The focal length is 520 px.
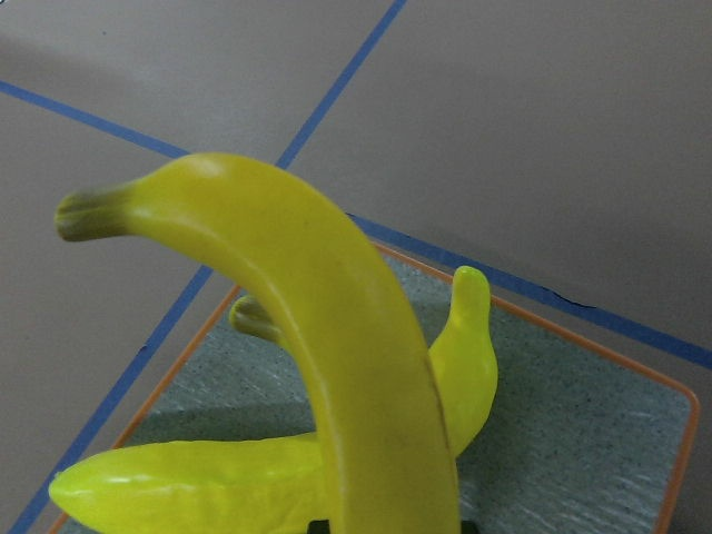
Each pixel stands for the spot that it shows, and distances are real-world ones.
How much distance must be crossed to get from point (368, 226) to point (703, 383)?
0.680ft

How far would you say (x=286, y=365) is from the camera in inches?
10.01

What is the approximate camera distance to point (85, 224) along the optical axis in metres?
0.16

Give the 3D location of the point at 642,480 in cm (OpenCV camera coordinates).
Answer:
(11.1, 8.2, 19.9)

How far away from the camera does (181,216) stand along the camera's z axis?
5.85 inches

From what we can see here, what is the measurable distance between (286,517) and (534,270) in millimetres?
200

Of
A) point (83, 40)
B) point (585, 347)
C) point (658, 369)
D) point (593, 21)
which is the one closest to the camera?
point (585, 347)

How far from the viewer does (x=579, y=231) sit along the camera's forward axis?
318 millimetres

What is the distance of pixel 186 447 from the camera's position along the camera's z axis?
0.21 m

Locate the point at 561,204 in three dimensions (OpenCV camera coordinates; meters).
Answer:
(0.131, -0.041, 0.329)

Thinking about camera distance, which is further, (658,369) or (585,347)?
(658,369)

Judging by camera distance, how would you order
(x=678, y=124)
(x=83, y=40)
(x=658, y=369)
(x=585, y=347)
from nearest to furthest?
(x=585, y=347), (x=658, y=369), (x=678, y=124), (x=83, y=40)

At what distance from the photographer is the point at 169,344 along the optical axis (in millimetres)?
322

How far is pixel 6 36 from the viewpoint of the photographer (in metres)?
0.50

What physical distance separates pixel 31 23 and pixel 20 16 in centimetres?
2.3

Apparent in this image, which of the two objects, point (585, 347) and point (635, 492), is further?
point (585, 347)

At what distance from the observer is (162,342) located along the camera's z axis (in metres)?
0.32

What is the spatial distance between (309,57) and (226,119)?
0.289 feet

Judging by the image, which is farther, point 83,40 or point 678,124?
point 83,40

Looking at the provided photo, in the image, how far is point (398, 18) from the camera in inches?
17.08

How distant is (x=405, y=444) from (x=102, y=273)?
0.989 feet

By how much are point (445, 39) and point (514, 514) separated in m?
0.35

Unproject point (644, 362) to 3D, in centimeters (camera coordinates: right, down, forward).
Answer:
(15.5, 5.0, 27.6)
